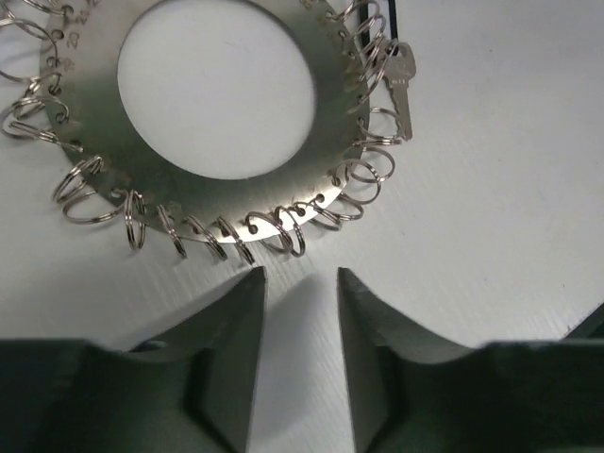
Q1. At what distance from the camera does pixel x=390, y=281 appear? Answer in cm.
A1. 17.5 centimeters.

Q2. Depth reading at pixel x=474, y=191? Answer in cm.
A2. 19.7 centimeters or so.

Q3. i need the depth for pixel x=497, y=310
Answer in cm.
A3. It's 19.3 centimeters away.

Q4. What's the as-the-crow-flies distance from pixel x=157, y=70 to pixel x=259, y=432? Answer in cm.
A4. Looks like 15.4 centimeters.

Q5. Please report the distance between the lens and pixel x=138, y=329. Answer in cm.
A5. Roughly 13.9 centimeters from the viewpoint.

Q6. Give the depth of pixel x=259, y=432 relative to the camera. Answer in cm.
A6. I'd estimate 14.8 centimeters.

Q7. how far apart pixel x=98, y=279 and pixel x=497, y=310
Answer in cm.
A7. Just about 18.8 centimeters.

